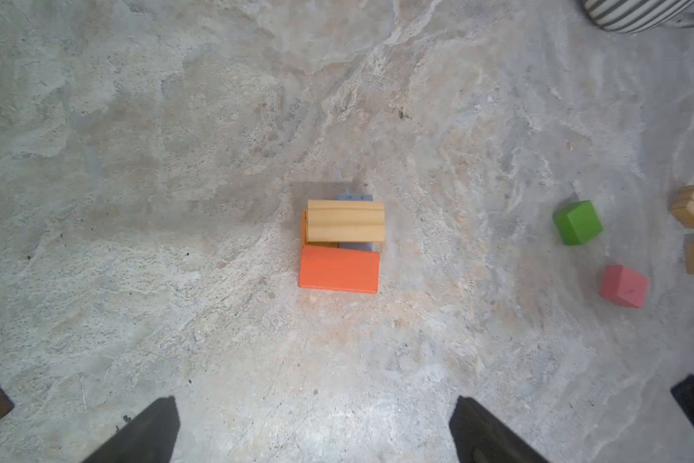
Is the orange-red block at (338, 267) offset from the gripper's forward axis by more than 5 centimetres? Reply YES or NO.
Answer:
NO
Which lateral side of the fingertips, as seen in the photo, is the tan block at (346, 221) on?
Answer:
Right
